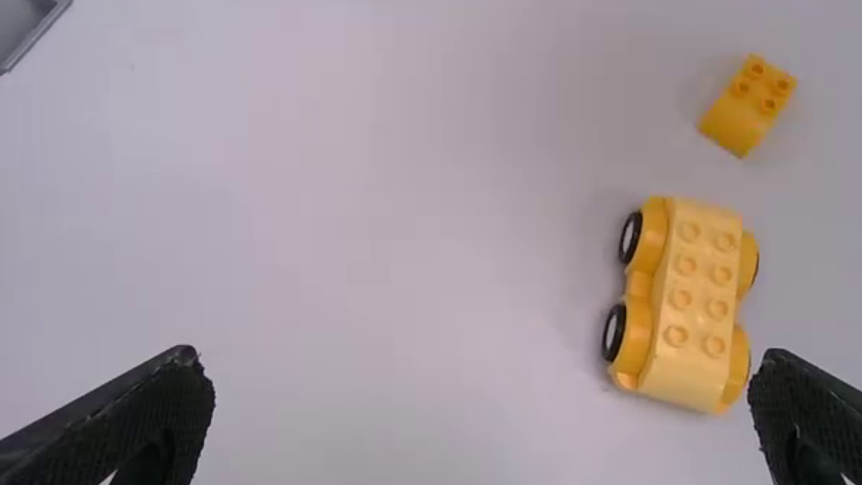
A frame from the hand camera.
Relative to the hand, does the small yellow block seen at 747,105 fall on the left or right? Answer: Easy: right.
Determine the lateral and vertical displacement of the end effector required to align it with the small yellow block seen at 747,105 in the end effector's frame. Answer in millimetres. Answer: You'd move 149 millimetres right and 30 millimetres down.
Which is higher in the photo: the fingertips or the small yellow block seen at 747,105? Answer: In the photo, the small yellow block seen at 747,105 appears higher than the fingertips.
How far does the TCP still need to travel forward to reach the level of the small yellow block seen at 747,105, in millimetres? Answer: 225 millimetres forward.
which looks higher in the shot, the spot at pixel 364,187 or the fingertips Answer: In the shot, the spot at pixel 364,187 appears higher than the fingertips.
